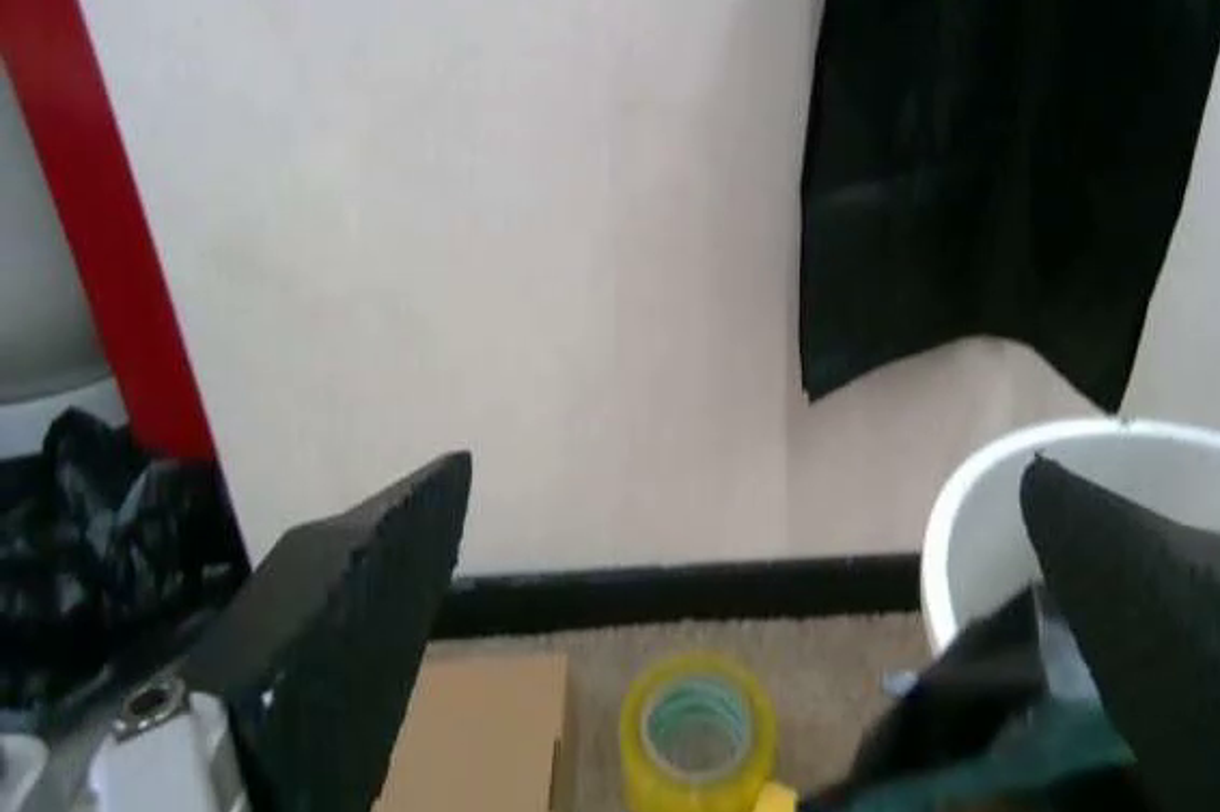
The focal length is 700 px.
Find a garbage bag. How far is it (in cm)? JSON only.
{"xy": [117, 533], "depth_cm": 68.1}
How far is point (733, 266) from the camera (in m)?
0.547
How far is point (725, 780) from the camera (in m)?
0.511
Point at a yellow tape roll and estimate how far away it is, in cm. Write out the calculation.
Pixel: (686, 798)
Edge pixels: (622, 746), (775, 759)
Apparent size = √((775 - 622)² + (759 - 746)²) = 154 px
True size ≈ 11.6 cm
Distance = focal length × true size / apparent size = 700 × 11.6 / 154 = 52.7 cm
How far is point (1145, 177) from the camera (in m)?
0.435
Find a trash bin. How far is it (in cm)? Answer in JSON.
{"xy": [1210, 479], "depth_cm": 36.2}
